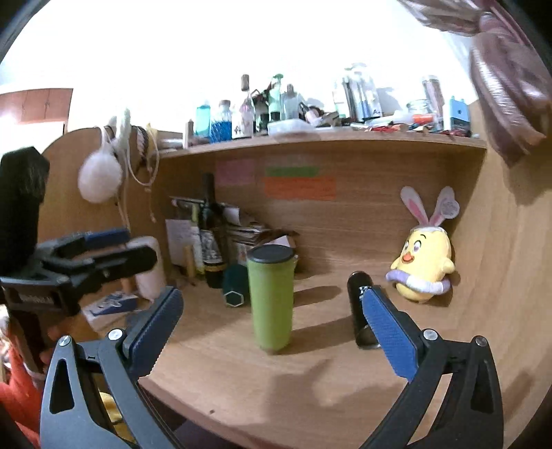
**Question:** how far apart the point at (187,380) and the point at (343,59)
(Unit: centimetres) Roughly is fine.
**Answer:** 81 centimetres

**Question:** whats closer to the camera the point at (415,137) or the point at (181,136)
**Answer:** the point at (415,137)

**Question:** How far from the camera would you say the point at (213,98) is? (Unit: centimetres) Roughly is fine.
**Answer:** 62 centimetres

**Question:** What's the camera's distance to the point at (274,220)? (Unit: centimetres) Roughly is fine.
**Answer:** 64 centimetres

